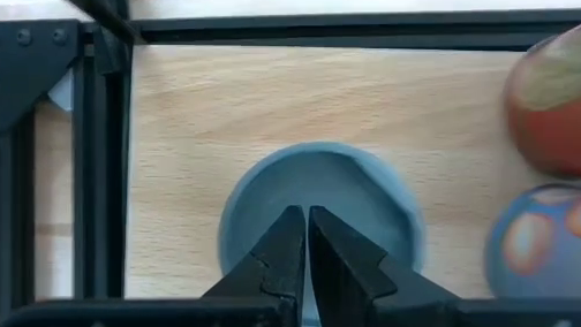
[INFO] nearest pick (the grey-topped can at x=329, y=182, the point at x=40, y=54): The grey-topped can at x=329, y=182
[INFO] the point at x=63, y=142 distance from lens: 219 millimeters
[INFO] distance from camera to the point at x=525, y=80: 163 millimeters
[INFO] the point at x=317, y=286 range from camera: 89 millimeters
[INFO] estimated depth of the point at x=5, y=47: 196 millimeters
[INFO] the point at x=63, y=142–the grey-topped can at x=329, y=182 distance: 176 millimeters
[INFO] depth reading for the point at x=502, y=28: 204 millimeters
